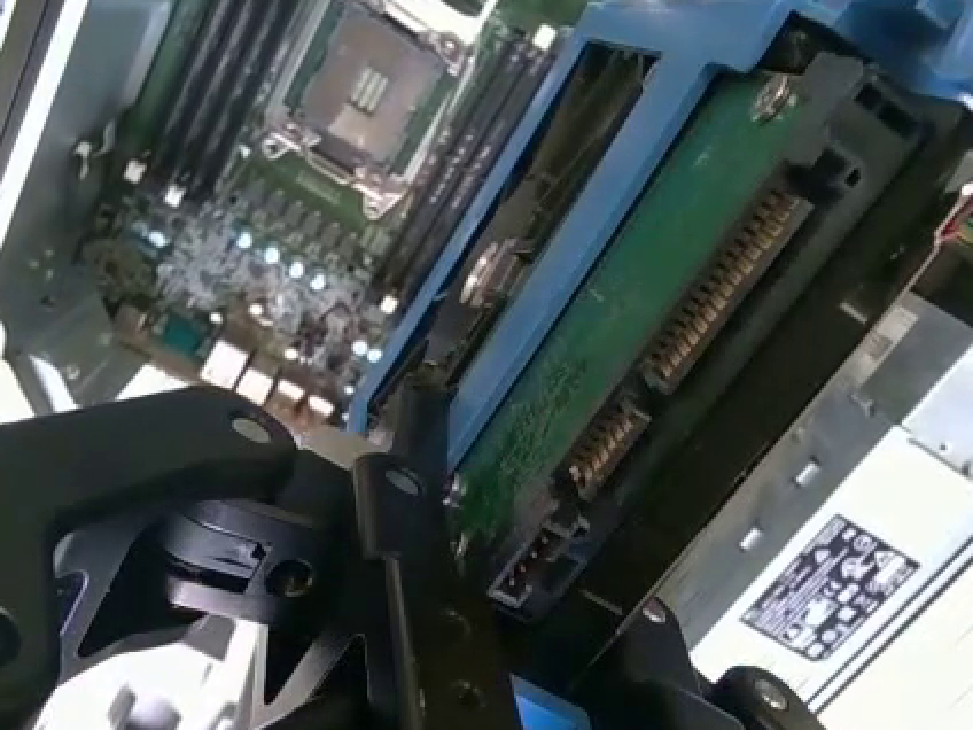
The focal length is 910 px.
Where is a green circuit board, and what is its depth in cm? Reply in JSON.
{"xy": [717, 171], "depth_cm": 11.1}
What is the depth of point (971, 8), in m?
0.082
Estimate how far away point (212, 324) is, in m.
0.488
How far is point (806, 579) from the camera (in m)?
0.393
